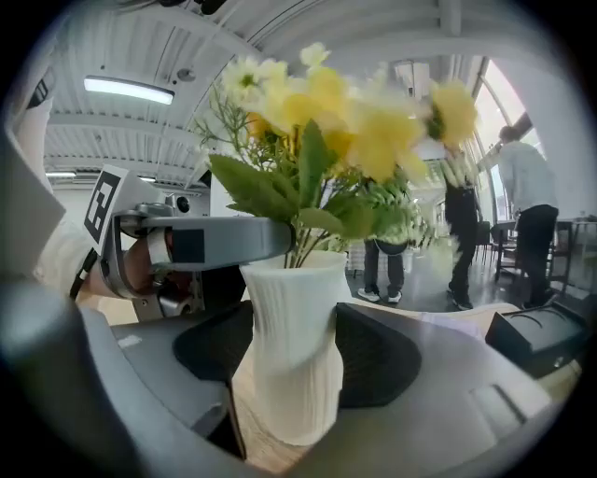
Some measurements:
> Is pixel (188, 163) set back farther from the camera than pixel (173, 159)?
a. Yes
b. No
a.
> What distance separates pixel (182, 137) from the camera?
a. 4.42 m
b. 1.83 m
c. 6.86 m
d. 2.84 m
b.
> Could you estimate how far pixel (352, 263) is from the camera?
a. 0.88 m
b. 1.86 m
b.
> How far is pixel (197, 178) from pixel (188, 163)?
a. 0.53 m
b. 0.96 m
a.
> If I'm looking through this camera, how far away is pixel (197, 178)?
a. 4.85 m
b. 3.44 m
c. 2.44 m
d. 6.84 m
b.
